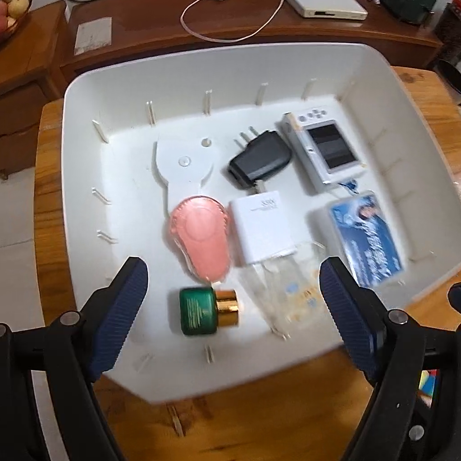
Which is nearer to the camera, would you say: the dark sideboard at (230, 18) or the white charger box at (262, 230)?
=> The white charger box.
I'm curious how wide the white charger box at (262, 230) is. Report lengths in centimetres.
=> 4.4 centimetres.
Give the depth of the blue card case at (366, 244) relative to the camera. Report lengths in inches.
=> 8.5 inches.
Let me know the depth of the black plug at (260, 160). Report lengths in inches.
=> 9.7 inches.
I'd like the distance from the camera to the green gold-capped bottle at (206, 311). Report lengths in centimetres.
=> 18.0 centimetres.
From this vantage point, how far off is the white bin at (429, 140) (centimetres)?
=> 21.1 centimetres.
